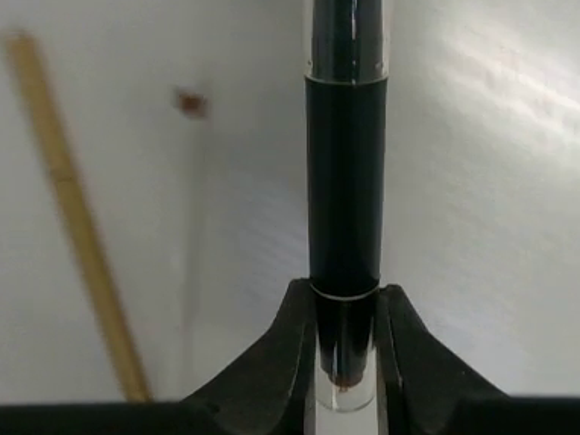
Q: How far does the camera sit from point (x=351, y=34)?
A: About 106 millimeters.
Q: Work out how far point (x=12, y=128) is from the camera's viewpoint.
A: About 180 millimeters.
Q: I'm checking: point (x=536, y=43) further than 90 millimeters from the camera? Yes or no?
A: Yes.
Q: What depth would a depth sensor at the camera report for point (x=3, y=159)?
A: About 184 millimeters.
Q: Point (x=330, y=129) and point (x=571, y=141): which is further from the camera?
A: Point (x=571, y=141).
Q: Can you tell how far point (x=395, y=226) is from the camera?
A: About 174 millimeters.
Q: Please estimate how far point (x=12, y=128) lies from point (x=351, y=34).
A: About 117 millimeters.
